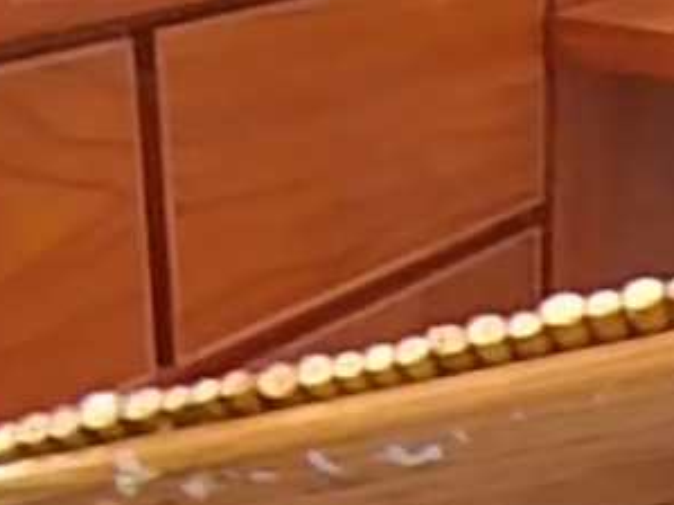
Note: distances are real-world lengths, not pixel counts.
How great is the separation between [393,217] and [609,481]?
0.841m

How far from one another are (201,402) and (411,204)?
0.861 m

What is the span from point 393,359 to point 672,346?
0.124 feet

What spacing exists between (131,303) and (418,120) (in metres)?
0.283

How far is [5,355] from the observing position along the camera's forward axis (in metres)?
0.835

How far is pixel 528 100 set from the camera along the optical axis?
1124 mm

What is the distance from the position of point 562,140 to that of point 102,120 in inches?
17.51

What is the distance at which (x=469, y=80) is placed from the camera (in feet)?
3.601

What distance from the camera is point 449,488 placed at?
245 mm

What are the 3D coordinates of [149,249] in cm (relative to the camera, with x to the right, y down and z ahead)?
(-9.6, -0.2, 88.7)

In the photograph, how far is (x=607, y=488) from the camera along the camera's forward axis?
0.246 meters

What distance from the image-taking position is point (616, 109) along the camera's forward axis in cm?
122.3

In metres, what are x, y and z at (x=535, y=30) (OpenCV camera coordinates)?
(0.134, -0.150, 1.112)

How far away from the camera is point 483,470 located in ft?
0.787

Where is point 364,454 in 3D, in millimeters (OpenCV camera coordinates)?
(4, 28, 235)

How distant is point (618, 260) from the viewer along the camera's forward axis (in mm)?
1225

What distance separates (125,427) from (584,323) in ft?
0.213

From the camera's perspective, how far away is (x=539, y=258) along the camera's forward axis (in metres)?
1.162
